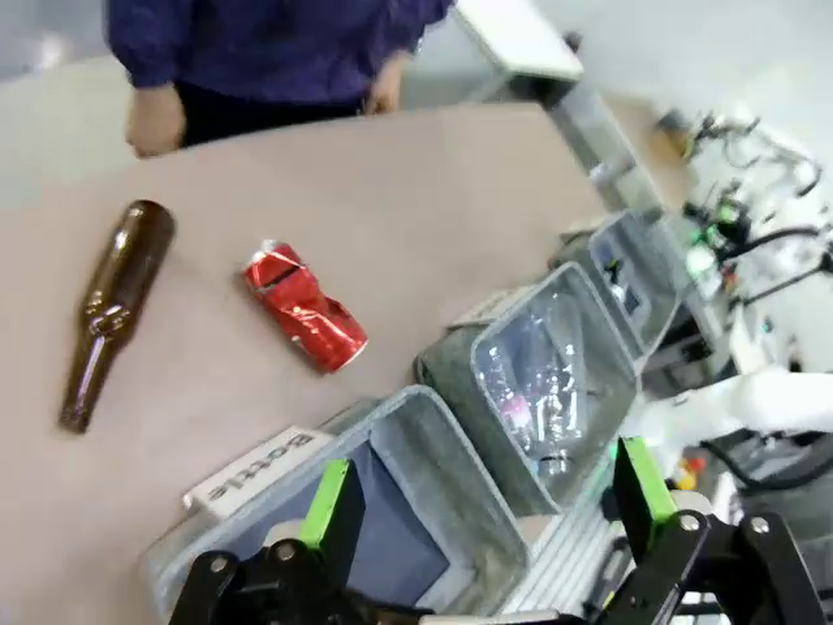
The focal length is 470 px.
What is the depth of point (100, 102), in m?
1.158
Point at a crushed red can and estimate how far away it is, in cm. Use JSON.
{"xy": [314, 319], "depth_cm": 41.0}
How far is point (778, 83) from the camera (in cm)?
230.7
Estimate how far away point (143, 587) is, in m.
0.282
